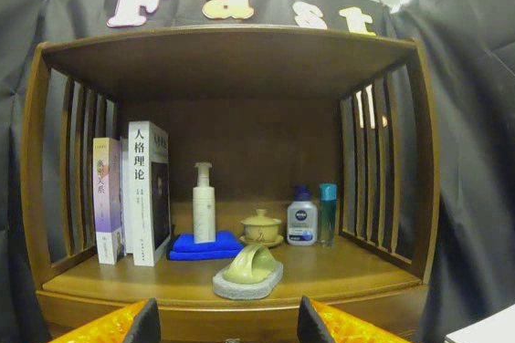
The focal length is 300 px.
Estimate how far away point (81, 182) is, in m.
0.484
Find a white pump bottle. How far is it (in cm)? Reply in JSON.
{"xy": [203, 192], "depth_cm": 57.9}
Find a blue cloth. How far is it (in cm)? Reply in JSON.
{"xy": [218, 249], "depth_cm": 52.2}
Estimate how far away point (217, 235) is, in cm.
60.5
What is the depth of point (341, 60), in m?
0.419
